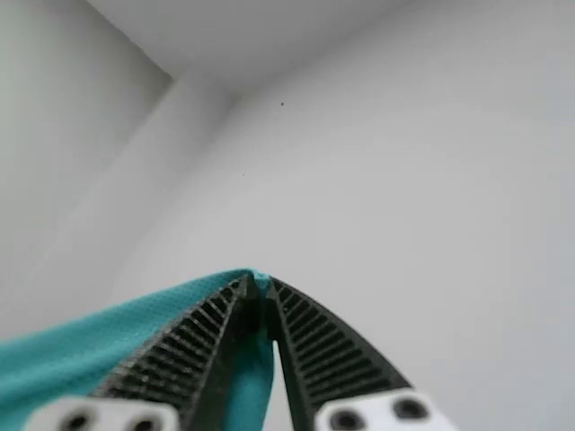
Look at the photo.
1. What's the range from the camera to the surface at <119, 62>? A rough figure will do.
43 in
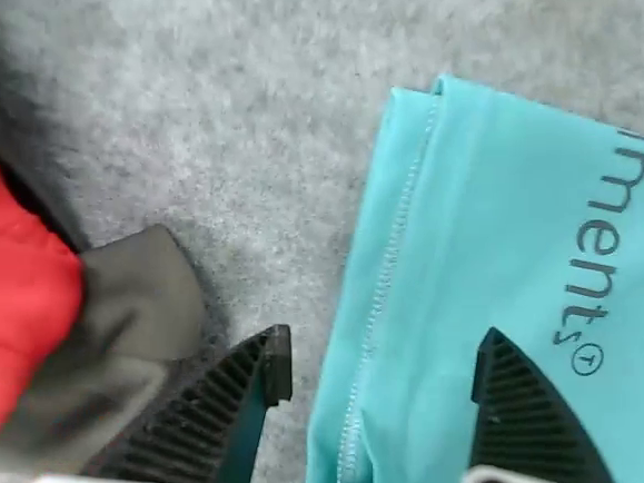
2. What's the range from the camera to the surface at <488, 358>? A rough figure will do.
5 in
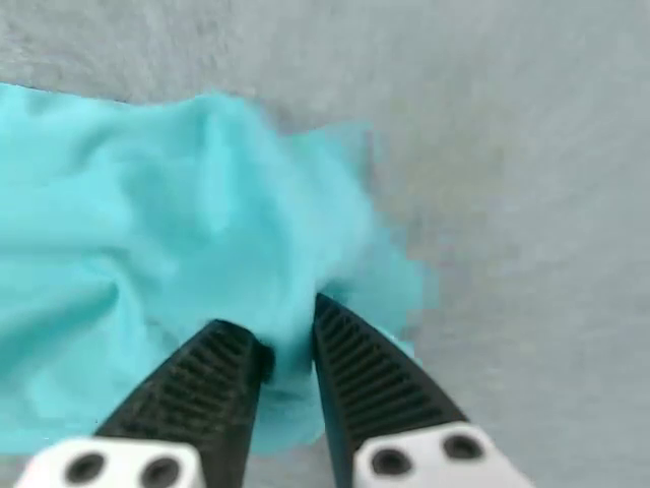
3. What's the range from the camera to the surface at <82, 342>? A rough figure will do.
8 in
